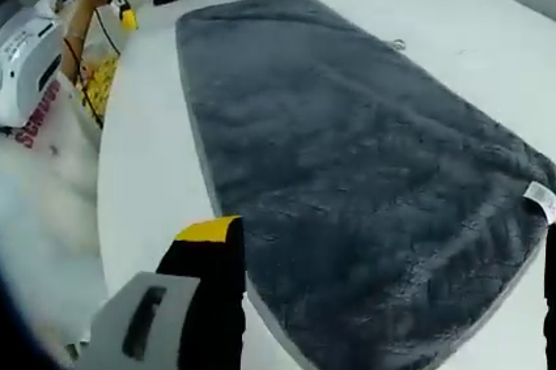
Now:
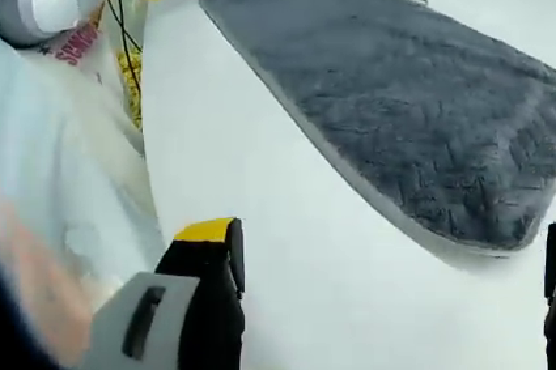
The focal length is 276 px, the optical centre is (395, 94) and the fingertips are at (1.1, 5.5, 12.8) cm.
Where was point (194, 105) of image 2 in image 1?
[137, 165]
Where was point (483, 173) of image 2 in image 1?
[376, 317]
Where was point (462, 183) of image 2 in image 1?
[350, 323]
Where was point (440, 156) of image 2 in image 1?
[338, 286]
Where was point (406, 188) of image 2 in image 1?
[292, 314]
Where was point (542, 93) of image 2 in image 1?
[504, 197]
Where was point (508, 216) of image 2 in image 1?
[391, 363]
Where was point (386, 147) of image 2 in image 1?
[285, 263]
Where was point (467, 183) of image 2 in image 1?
[356, 324]
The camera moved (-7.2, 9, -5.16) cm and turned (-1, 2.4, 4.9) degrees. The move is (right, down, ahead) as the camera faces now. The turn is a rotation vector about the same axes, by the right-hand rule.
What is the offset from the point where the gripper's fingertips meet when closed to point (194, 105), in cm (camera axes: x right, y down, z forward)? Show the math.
Same point in image 1: (137, 165)
Lens distortion: too large to triangulate
Estimated depth ≈ 23.8 cm
Right of the camera ≈ -21.6 cm
Down from the camera ≈ 1.2 cm
Offset = (right, down, depth) − fingertips = (-21.6, 1.2, 23.8) − (1.1, 5.5, 12.8) = (-22.7, -4.3, 11.0) cm
Between the fingers? no
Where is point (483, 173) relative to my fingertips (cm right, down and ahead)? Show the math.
Same point in image 1: (376, 317)
Lens distortion: too large to triangulate
Estimated depth ≈ 20.1 cm
Right of the camera ≈ 6.8 cm
Down from the camera ≈ 6.2 cm
Offset = (right, down, depth) − fingertips = (6.8, 6.2, 20.1) − (1.1, 5.5, 12.8) = (5.7, 0.7, 7.3) cm
Between the fingers? no
